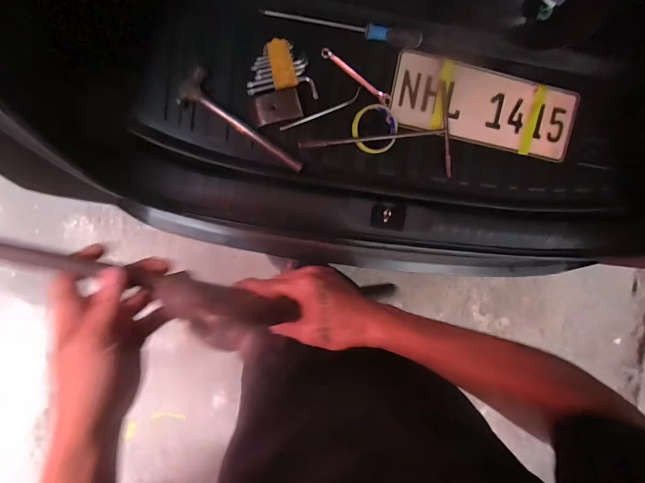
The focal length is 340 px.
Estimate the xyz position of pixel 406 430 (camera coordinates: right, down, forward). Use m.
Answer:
(0.109, 0.245, 0.444)

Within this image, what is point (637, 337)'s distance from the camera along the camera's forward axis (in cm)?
150.8

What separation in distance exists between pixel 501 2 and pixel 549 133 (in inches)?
10.56

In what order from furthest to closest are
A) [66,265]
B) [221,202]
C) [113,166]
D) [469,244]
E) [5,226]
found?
[5,226], [469,244], [221,202], [113,166], [66,265]

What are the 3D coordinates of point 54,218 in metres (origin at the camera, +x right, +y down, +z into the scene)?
(-0.963, -0.082, 1.233)

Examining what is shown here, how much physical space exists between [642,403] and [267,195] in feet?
6.138

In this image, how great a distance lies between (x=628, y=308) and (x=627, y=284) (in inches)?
4.10

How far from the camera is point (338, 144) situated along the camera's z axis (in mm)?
635

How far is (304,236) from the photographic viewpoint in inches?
30.56

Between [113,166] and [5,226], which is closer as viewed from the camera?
[113,166]

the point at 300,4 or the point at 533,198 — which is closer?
the point at 300,4

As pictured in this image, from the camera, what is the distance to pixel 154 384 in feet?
4.446

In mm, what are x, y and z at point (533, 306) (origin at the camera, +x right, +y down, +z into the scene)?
(893, 277, 1449)

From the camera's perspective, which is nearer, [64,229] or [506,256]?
[506,256]

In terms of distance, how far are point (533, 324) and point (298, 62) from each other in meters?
1.404

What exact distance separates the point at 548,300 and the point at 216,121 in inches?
57.82

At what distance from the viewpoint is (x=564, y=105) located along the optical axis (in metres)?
0.694

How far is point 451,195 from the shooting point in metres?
0.707

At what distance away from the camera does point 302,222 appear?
0.763 metres

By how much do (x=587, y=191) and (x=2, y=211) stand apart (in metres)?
1.741

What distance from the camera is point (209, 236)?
0.804 metres

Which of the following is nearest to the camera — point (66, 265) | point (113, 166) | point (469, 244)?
point (66, 265)

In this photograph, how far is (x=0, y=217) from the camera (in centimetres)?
120.3
